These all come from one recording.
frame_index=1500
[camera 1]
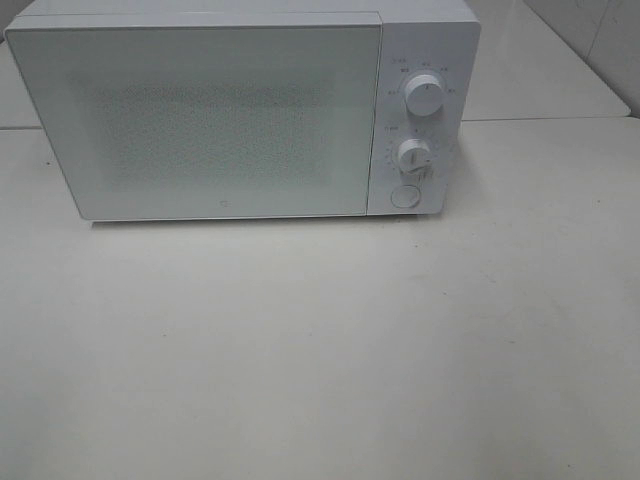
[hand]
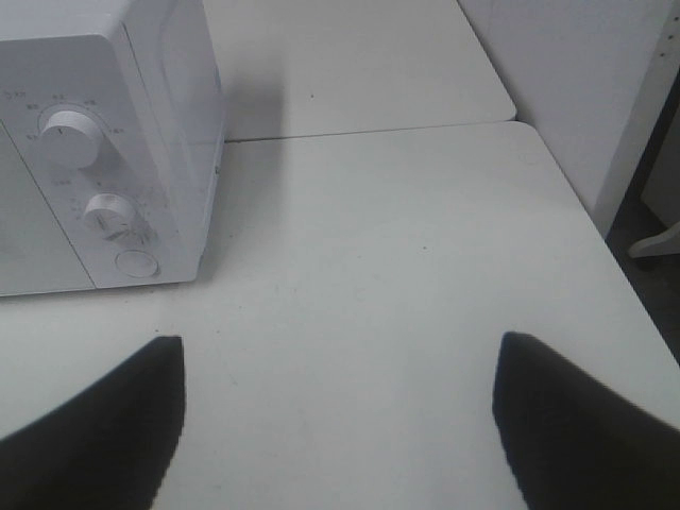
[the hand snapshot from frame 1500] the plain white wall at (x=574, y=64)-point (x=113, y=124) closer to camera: point (x=113, y=124)
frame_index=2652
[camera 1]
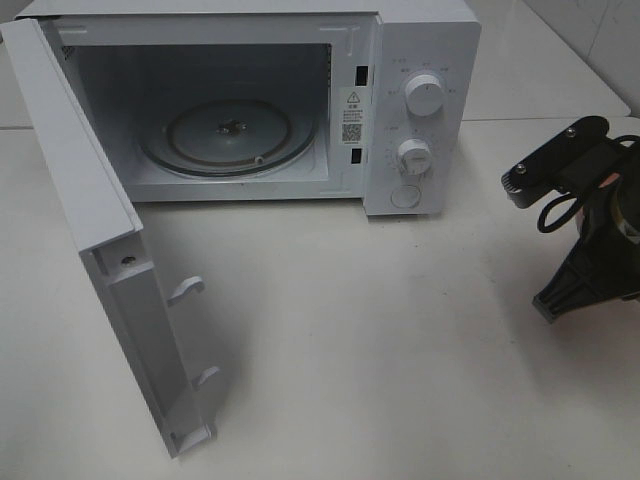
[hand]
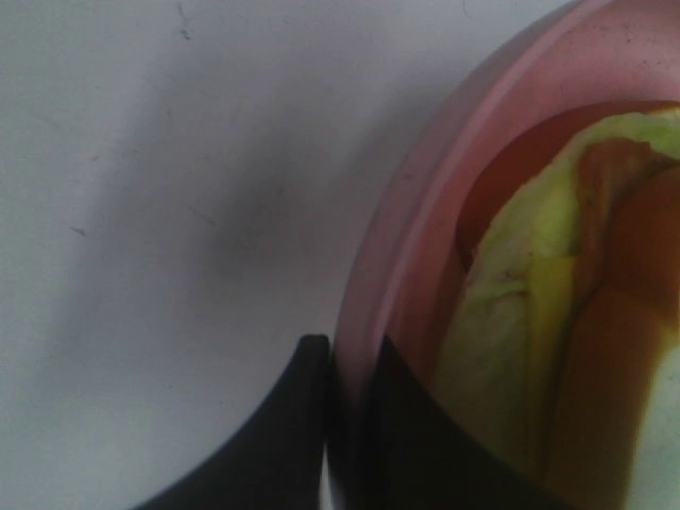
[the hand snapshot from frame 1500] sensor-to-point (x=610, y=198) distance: 55.5 cm
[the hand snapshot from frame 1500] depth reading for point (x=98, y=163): 39.4 cm
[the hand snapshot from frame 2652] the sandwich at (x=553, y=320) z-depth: 12.1 cm
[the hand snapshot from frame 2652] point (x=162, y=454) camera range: 20.5 cm
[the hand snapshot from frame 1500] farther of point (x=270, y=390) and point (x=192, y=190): point (x=192, y=190)
